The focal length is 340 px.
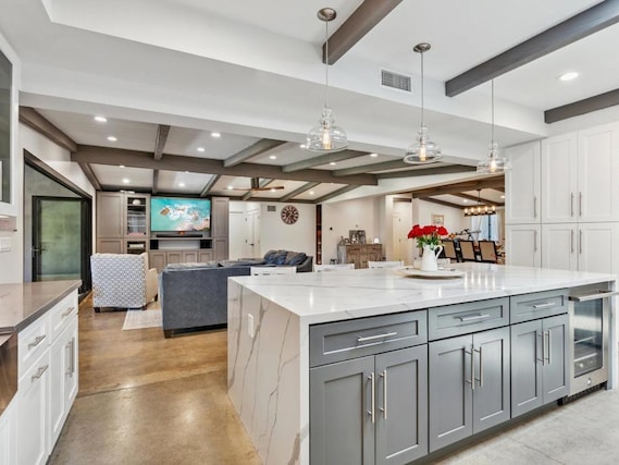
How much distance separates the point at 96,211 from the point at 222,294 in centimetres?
603

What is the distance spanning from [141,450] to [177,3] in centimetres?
275

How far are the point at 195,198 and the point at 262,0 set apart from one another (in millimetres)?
8283

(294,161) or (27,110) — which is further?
(294,161)

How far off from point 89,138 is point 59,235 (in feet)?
6.13

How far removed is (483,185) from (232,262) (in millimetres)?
6044

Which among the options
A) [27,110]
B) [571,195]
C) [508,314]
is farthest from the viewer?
[571,195]

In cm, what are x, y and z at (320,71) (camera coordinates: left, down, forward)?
(-8, -125, 263)

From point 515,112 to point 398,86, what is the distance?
1.76 meters

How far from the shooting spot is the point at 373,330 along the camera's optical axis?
1.62 metres

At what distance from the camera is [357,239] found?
442 inches

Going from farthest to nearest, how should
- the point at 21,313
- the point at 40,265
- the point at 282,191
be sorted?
the point at 282,191
the point at 40,265
the point at 21,313

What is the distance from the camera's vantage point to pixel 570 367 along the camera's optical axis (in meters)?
2.46

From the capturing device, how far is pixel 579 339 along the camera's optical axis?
2.58 m

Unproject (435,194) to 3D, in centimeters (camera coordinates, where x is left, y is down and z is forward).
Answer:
(-340, -103, 918)

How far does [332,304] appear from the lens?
64.7 inches

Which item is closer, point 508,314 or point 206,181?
point 508,314

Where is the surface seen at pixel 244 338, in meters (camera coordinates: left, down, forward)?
(0.43, 0.70, 2.22)

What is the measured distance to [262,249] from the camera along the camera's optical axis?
1060 cm

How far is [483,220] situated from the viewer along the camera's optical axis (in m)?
13.7

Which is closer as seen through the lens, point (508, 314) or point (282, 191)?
point (508, 314)

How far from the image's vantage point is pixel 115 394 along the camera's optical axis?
8.66 feet

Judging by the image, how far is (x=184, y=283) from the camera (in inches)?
167
